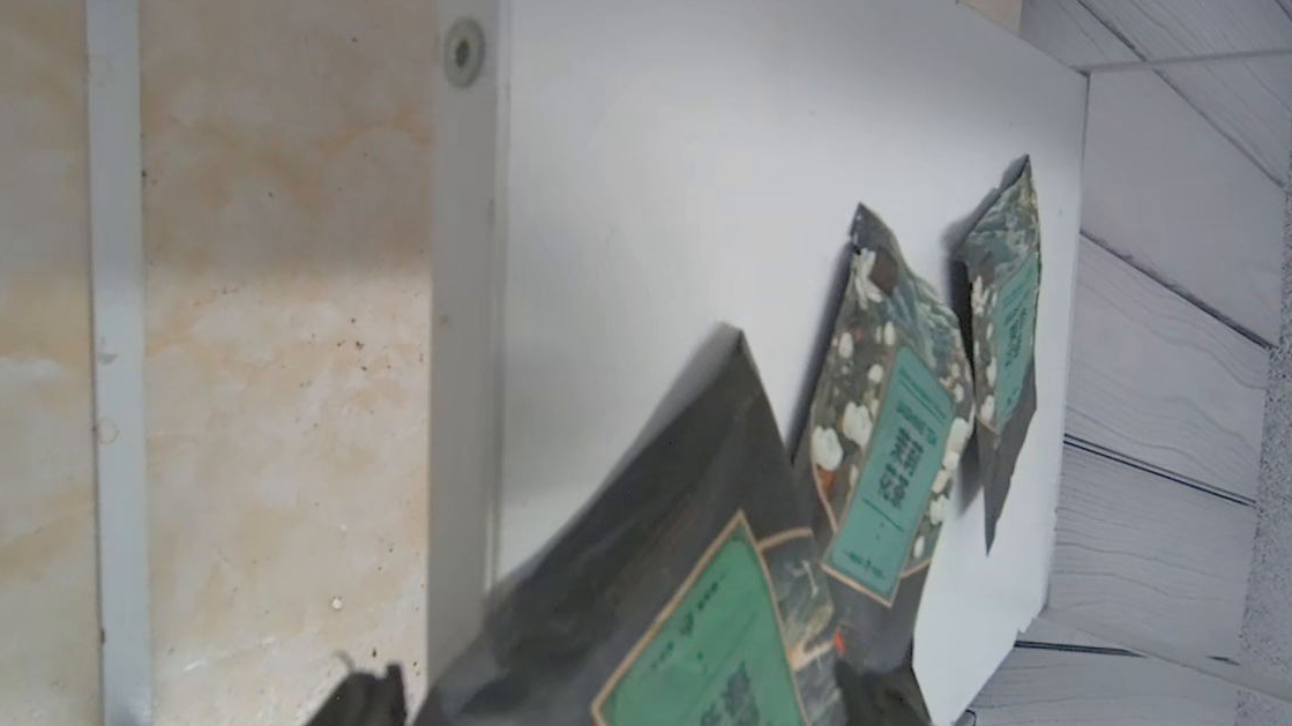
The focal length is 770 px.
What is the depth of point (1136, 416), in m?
0.706
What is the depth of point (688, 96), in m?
0.117
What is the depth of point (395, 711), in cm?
9.9
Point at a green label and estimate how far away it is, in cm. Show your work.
Pixel: (903, 462)
Edges: (858, 585), (931, 371)
Apparent size = √((931 − 858)² + (585 − 371)²) = 226 px
Actual size ≈ 4.7 cm
Distance from the camera = focal length × actual size ÷ apparent size = 770 × 4.7 ÷ 226 = 16.0 cm
